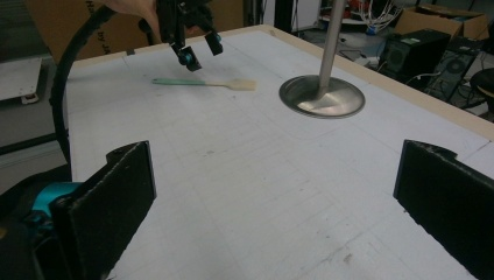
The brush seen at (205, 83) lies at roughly 48 centimetres from the camera.
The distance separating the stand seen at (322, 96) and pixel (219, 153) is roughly 21 centimetres.
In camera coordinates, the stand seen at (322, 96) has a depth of 43 centimetres.
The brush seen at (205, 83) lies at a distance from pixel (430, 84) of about 160 centimetres.
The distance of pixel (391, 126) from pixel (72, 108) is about 51 centimetres.
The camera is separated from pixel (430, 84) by 152 centimetres.
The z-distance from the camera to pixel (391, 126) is 37 centimetres.
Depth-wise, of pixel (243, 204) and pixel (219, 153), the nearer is pixel (243, 204).
